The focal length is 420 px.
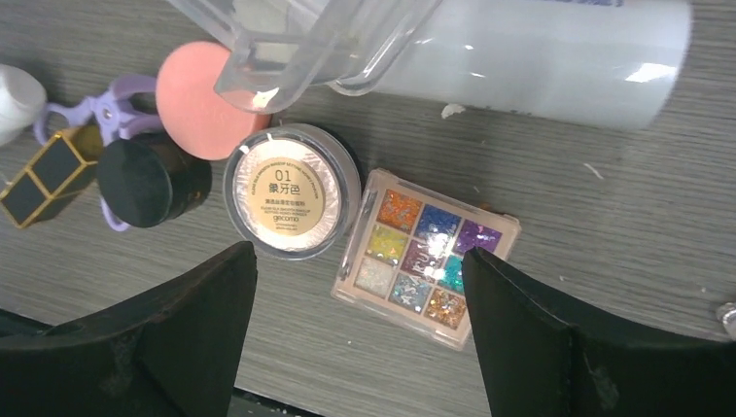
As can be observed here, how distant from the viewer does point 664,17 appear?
12.4cm

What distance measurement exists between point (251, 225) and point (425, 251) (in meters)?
0.083

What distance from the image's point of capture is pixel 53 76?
0.233 m

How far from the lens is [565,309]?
0.288ft

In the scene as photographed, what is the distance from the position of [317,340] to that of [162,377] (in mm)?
165

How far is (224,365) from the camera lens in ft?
0.381

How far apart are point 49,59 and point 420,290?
0.239m

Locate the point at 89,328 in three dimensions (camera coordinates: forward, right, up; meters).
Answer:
(0.075, -0.050, -0.022)

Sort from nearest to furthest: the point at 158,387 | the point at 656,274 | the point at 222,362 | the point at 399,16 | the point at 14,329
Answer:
the point at 158,387 → the point at 222,362 → the point at 399,16 → the point at 656,274 → the point at 14,329

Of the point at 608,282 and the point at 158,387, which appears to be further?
the point at 608,282

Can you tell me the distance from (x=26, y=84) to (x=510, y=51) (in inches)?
9.32

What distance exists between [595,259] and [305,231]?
0.131m

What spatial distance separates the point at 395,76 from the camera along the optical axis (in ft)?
0.494

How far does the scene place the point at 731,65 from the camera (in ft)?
0.505

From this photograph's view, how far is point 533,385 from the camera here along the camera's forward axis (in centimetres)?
8.9

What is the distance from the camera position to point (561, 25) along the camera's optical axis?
12.9cm

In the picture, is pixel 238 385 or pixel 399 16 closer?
pixel 399 16

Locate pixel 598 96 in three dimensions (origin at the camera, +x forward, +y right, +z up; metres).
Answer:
(0.133, 0.074, 0.036)

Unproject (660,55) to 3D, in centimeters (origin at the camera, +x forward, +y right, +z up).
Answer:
(12.4, 8.7, 4.5)

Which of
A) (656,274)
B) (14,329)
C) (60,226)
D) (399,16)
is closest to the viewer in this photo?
(399,16)

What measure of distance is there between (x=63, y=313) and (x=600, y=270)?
1.102 feet

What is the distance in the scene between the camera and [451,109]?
18.4cm

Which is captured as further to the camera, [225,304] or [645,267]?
[645,267]
